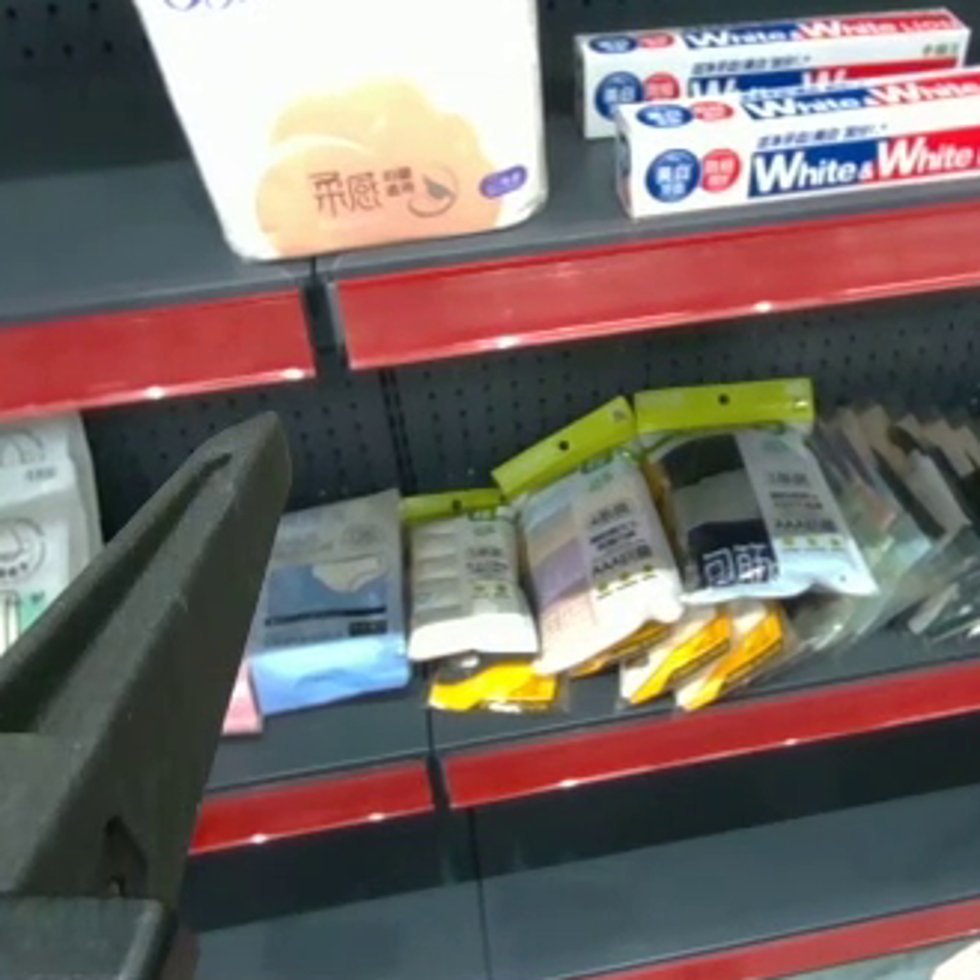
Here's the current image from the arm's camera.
[INFO] the white pack at (460,531) range from camera: 33.3 in
[INFO] the white pack at (460,531) breadth: 3.6 in
